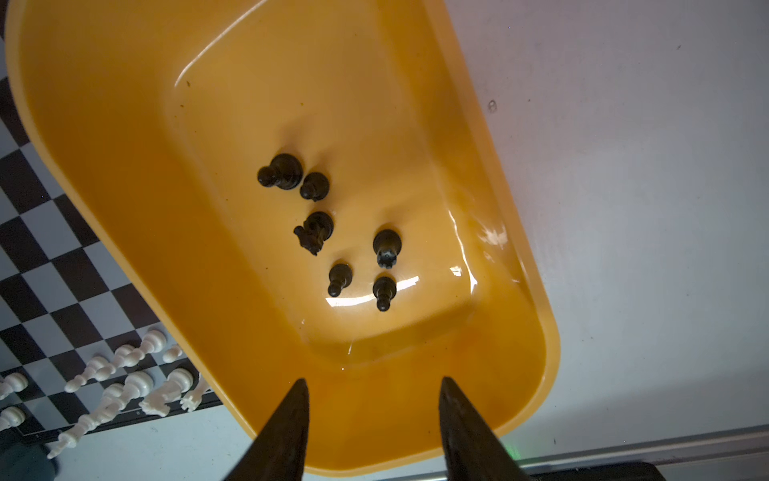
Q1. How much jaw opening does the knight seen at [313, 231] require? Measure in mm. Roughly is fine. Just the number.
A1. 17

